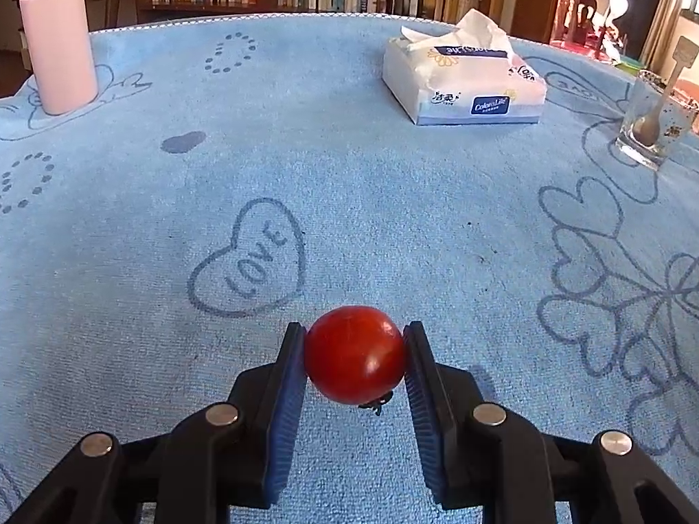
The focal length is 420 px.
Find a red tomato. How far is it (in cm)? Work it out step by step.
Pixel: (355, 354)
Edge pixels: (341, 403), (368, 306)
Span in pixels = sqrt((368 - 341)^2 + (403 - 306)^2) = 101 px
True span ≈ 2.8 cm
Distance = focal length * true span / span in pixels = 420 * 2.8 / 101 = 11.6 cm
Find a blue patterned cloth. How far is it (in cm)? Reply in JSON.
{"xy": [359, 200], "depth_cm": 24.9}
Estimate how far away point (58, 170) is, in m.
0.241
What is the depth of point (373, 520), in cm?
12.2
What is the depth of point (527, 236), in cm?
23.6
